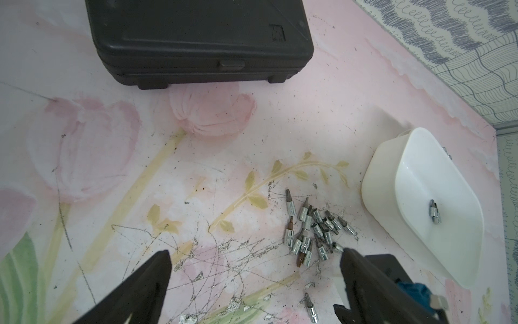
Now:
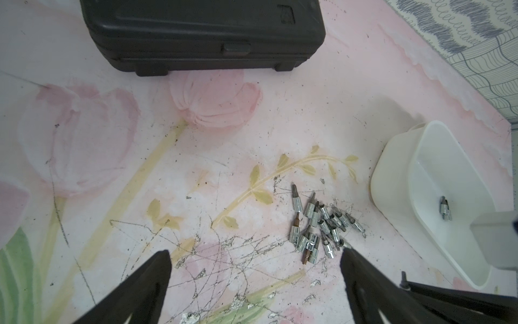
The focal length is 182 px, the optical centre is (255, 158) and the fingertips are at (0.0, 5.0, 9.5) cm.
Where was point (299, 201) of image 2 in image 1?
[292, 205]
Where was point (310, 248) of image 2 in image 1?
[304, 251]
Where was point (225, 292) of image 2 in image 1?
[222, 294]
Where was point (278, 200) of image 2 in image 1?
[272, 204]
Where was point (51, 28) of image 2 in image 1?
[60, 46]
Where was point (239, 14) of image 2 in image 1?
[234, 33]
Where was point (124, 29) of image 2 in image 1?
[129, 49]
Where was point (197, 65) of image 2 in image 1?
[194, 79]
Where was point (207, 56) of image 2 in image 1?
[204, 71]
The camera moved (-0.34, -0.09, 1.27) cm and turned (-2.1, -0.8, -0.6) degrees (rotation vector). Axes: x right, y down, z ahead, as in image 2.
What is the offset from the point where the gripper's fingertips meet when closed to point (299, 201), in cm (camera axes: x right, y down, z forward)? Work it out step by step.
Match in image 1: (292, 205)
Lens distortion: small
With the camera's turn undone = (292, 205) rotated by (2.1, 0.8, 0.6) degrees = (294, 198)
Shift in x = 294 - 299 = -5 px, too small to triangulate
Depth by eye ~ 23.7 cm
Right of the camera ~ 5.6 cm
Down from the camera ~ 5.3 cm
From the fingertips = (right, down, depth) - fingertips = (5.6, 5.3, 23.7) - (0.0, 5.0, 9.5) = (5.6, 0.3, 14.2) cm
Is that point where the fingertips would close? no
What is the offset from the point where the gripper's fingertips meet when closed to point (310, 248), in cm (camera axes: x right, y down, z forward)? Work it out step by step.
Match in image 1: (304, 251)
Lens distortion: small
With the camera's turn undone = (304, 251) rotated by (2.1, 0.8, 0.6) degrees = (305, 244)
Shift in x = 305 - 310 = -5 px, too small to triangulate
Depth by eye ~ 23.8 cm
Right of the camera ~ 7.2 cm
Down from the camera ~ 11.1 cm
From the fingertips = (right, down, depth) - fingertips = (7.2, 11.1, 23.8) - (0.0, 5.0, 9.5) = (7.2, 6.1, 14.3) cm
Is that point where the fingertips would close? no
